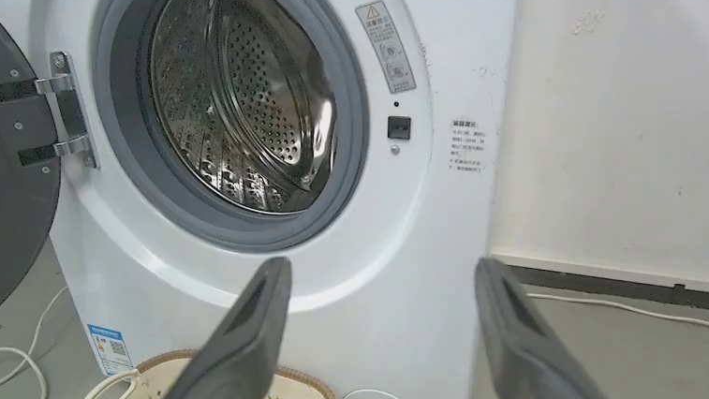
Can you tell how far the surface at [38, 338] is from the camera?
36.3 inches
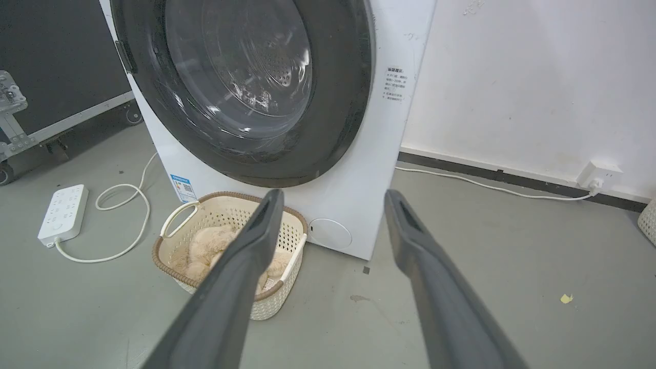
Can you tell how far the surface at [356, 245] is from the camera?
24.5 inches
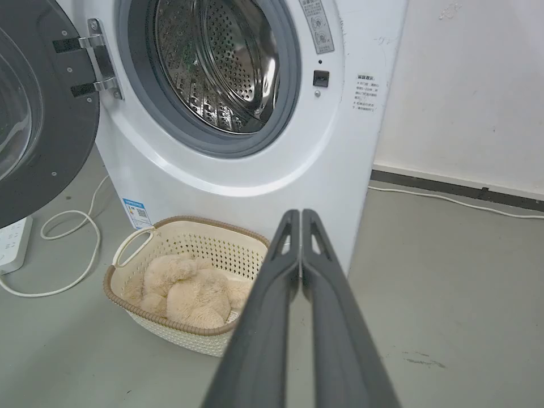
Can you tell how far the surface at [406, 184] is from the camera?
38.7 inches
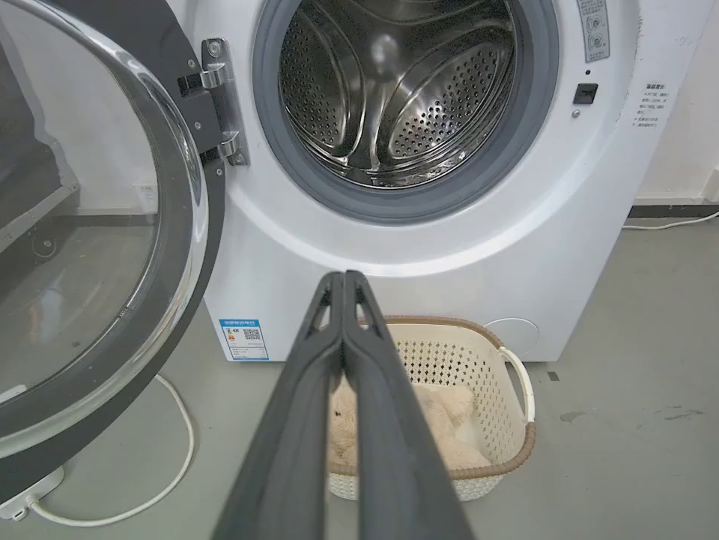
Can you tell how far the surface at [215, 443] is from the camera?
23.2 inches
